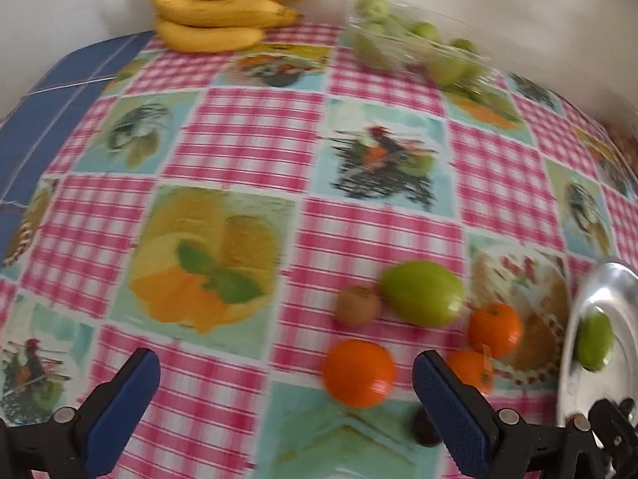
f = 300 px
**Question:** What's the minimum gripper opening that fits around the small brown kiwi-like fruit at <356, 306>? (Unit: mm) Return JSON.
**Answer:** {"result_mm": 26}

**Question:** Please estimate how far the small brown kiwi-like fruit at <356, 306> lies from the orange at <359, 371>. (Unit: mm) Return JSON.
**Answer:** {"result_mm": 39}

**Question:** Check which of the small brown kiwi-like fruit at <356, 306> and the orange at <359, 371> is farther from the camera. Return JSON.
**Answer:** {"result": "small brown kiwi-like fruit"}

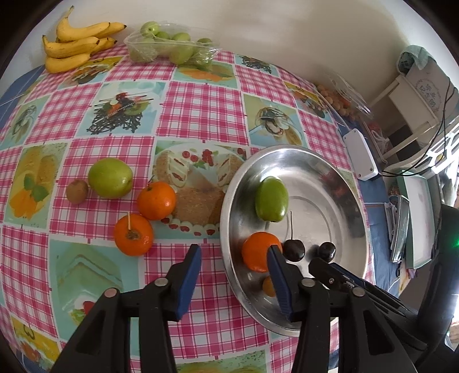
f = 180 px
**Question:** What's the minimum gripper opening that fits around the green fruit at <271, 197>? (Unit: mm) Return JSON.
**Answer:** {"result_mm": 36}

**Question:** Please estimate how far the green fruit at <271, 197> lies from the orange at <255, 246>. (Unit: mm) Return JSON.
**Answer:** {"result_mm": 53}

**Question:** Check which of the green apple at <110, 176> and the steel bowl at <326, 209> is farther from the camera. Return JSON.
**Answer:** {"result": "steel bowl"}

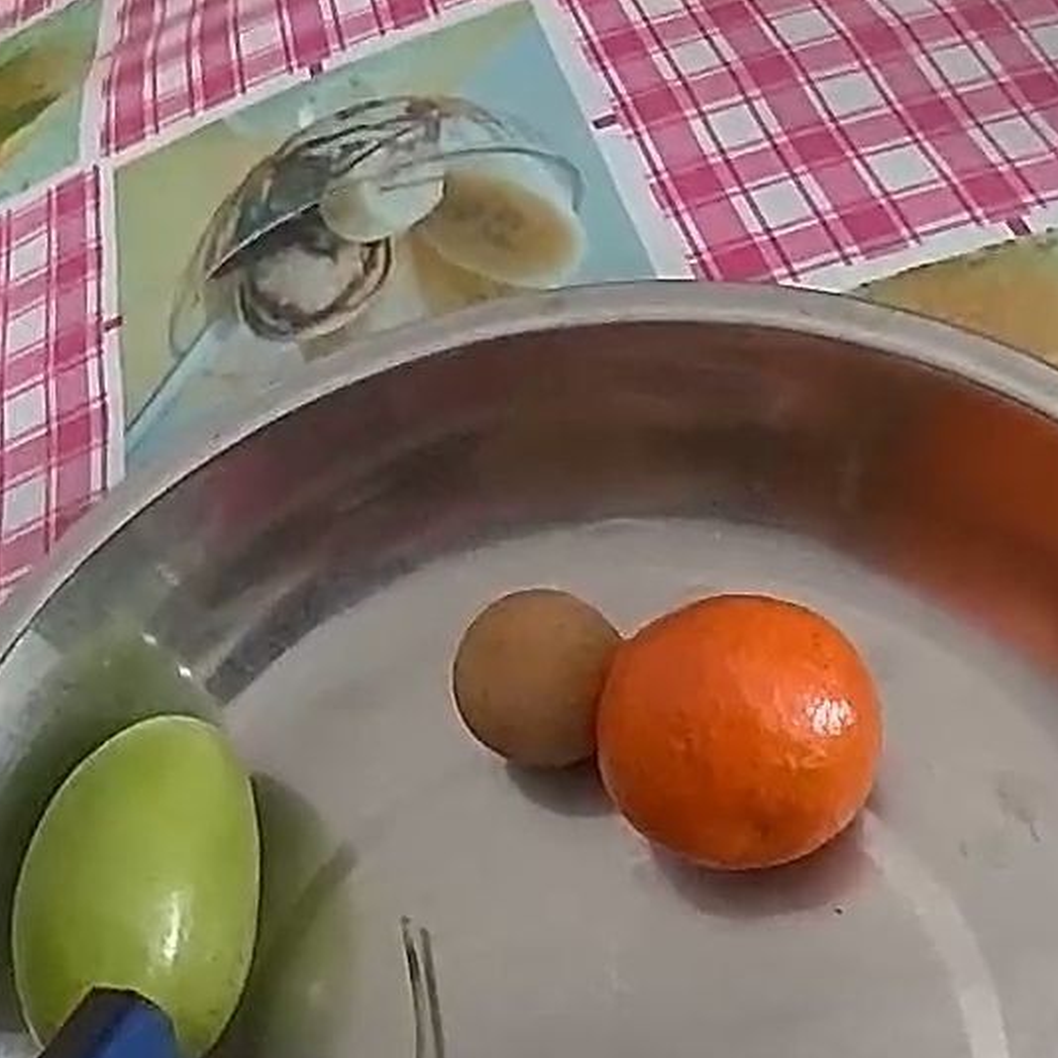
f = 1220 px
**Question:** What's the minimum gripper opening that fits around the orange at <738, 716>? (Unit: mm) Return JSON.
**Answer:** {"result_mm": 36}

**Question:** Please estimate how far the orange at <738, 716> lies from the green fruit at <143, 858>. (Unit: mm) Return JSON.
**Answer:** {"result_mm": 83}

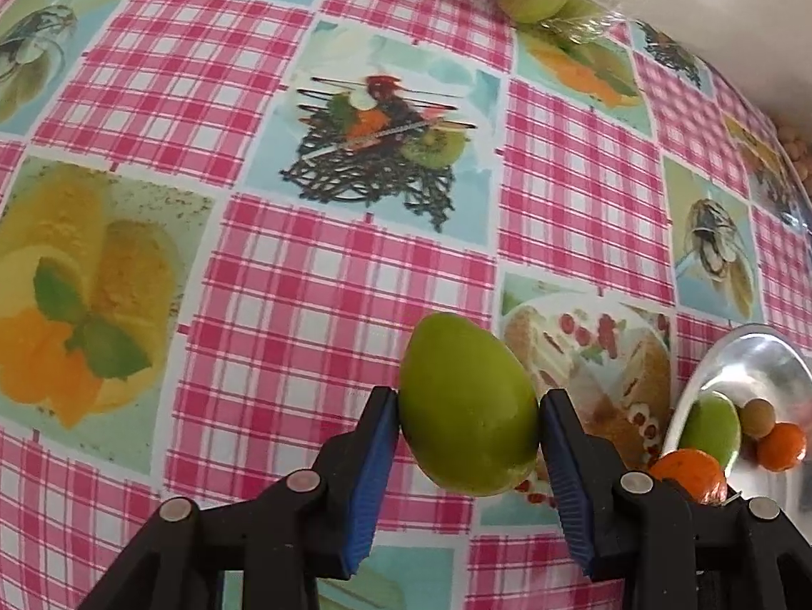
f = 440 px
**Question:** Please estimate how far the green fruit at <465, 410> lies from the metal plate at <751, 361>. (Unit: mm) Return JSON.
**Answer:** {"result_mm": 234}

